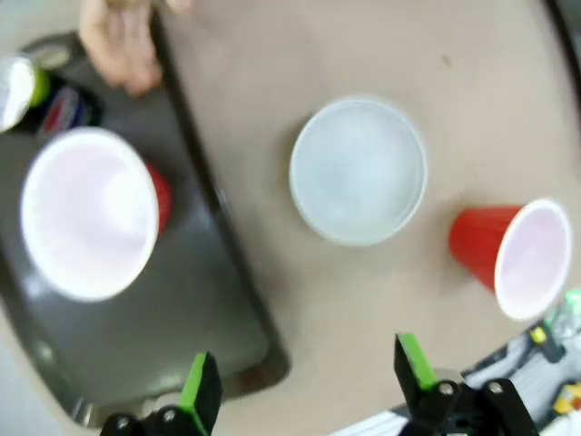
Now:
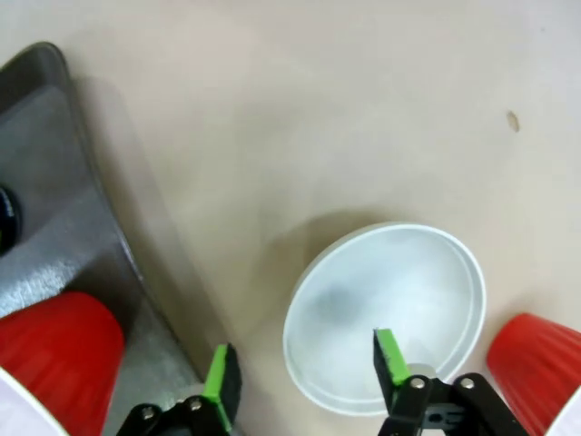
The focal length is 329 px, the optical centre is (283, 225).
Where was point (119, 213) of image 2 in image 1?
[175, 104]
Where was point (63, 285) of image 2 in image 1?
hidden
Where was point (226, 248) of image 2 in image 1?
[242, 130]
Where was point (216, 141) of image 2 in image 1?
[238, 66]
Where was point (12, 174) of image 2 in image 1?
[98, 83]
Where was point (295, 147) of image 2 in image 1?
[285, 71]
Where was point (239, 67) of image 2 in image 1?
[252, 26]
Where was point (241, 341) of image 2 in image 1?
[250, 196]
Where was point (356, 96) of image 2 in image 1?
[322, 44]
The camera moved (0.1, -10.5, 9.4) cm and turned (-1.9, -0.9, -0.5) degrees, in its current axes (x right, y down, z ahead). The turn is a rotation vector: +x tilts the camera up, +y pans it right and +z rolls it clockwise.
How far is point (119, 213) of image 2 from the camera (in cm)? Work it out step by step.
In image 1: (175, 104)
Lens distortion: too large to triangulate
Depth ≈ 16.0 cm
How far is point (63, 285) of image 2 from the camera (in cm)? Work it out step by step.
In image 1: hidden, so can't triangulate
Depth ≈ 16.2 cm
